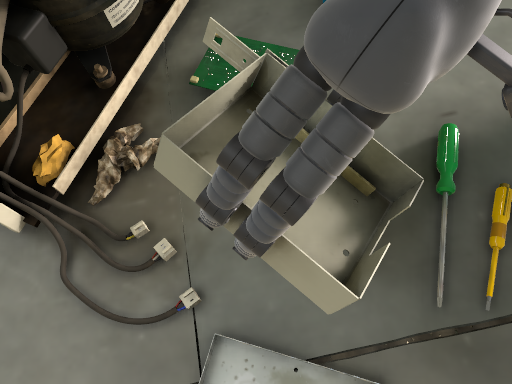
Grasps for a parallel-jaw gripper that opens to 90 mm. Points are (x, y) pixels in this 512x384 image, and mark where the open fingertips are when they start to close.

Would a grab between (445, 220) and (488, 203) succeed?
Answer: No

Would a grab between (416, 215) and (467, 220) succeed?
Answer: Yes

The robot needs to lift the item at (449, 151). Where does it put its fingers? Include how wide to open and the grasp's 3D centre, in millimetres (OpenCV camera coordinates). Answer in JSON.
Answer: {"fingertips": [[429, 209], [456, 213]], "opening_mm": 28, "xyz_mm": [203, 21, 459]}

